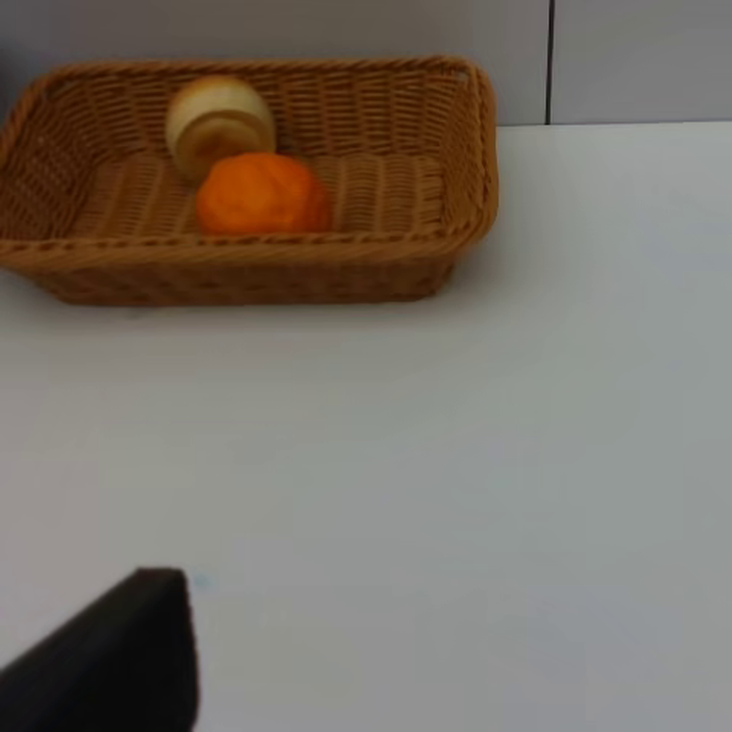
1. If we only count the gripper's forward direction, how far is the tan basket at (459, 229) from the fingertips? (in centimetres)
38.0
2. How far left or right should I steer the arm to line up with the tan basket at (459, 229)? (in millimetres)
left: 17
